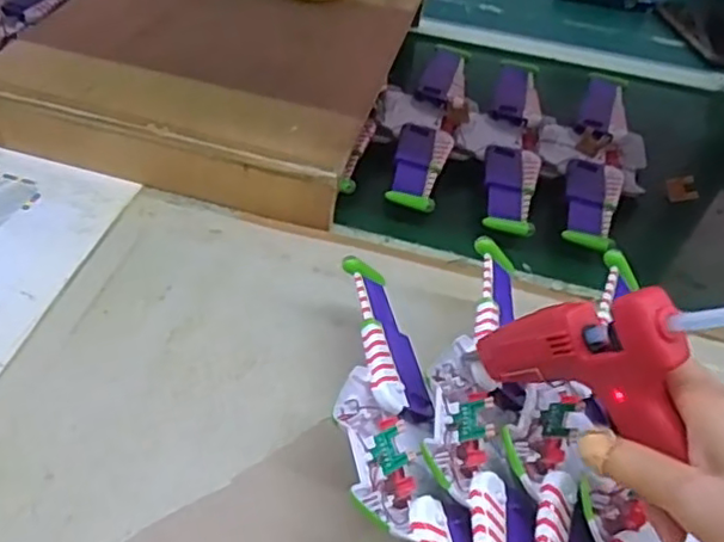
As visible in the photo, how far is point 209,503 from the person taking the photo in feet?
1.369

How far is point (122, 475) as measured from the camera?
0.423m

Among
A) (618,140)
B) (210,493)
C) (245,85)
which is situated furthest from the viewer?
(618,140)

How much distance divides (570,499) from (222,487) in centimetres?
20.3

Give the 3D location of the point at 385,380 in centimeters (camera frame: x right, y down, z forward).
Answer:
(1.3, 6.6, 42.4)

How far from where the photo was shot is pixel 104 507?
40.7 cm

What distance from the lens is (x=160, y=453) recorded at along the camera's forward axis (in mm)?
437

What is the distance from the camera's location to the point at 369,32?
751mm

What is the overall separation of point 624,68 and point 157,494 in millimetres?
762

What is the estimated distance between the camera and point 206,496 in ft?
1.376

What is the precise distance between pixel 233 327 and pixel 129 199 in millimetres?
174

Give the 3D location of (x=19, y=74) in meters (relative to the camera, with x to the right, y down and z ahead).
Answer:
(-0.313, -0.180, 0.619)

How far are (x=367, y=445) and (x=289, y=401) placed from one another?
90 mm

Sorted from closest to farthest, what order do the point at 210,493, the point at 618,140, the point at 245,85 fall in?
the point at 210,493 → the point at 245,85 → the point at 618,140

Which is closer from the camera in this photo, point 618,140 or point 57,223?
point 57,223

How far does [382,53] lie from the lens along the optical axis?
0.740 meters

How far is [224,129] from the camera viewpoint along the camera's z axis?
1.972 feet

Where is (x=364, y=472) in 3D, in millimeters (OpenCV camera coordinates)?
(1, 112, 390)

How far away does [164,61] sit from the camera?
0.673 meters

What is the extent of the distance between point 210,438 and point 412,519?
149 millimetres

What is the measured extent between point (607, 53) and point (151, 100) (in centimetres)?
60.2

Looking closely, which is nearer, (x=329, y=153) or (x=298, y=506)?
(x=298, y=506)

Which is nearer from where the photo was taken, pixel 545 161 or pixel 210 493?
pixel 210 493
